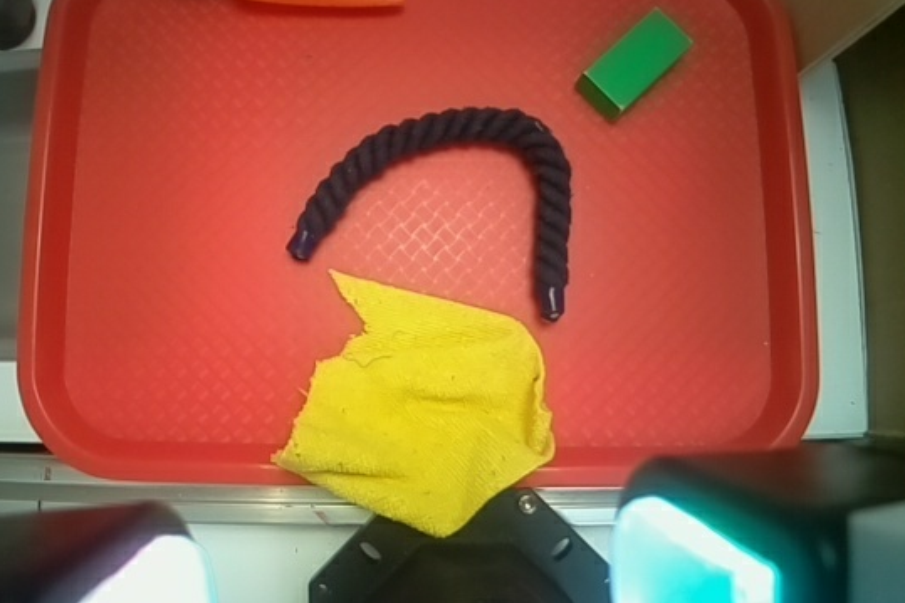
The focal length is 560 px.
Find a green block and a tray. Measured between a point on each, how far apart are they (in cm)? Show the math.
Green block: at (637, 62), depth ≈ 28.7 cm
Tray: at (162, 267), depth ≈ 28.3 cm
Difference in the image plane ≈ 27.3 cm
Depth difference = 28.7 − 28.3 = 0.4 cm
Total distance = √(difference in the image plane² + depth difference²) = √(27.3² + 0.4²) = 27.3 cm
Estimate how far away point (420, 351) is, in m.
0.273
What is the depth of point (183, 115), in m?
0.289
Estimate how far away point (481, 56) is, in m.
0.295
